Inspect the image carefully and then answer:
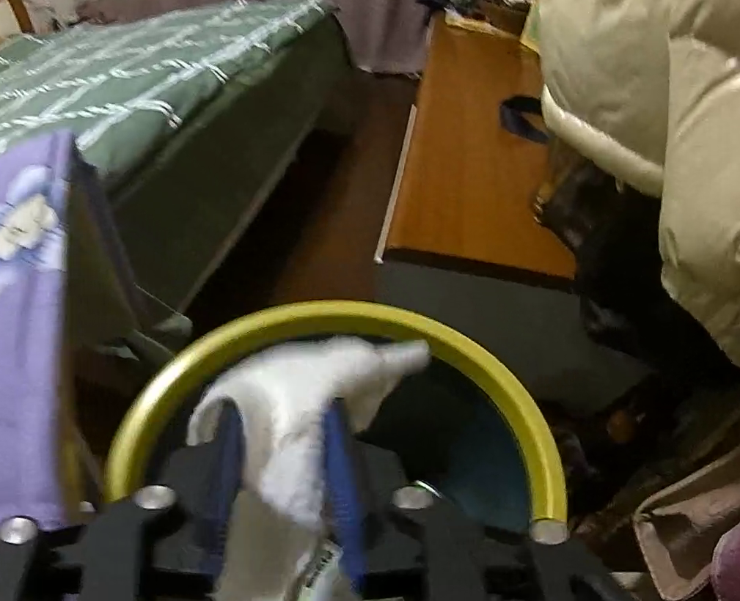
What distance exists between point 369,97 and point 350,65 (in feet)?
1.37

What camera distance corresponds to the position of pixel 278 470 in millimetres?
125

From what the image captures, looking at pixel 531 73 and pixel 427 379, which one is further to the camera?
pixel 531 73

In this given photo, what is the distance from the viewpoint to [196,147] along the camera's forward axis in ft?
2.87

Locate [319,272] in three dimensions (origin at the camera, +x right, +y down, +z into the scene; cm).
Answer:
(-15.5, -8.7, 138.2)

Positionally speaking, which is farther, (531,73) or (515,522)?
(531,73)

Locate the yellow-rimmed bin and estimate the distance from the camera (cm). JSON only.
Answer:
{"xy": [526, 409], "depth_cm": 23.7}

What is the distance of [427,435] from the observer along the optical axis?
30.6cm

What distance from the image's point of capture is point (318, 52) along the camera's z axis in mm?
1563

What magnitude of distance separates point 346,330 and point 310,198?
1.44m

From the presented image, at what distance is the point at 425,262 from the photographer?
20.81 inches

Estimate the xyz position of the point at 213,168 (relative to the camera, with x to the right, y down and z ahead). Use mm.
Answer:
(-349, -305, 953)

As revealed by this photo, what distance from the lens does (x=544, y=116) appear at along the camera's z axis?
0.987 ft

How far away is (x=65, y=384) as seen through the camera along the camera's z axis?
0.582 feet

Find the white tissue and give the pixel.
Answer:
[292,409]

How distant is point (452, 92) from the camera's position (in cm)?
89.9

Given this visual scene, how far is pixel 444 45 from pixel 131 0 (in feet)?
8.30

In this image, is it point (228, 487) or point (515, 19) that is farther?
point (515, 19)

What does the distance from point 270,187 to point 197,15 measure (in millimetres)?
1122
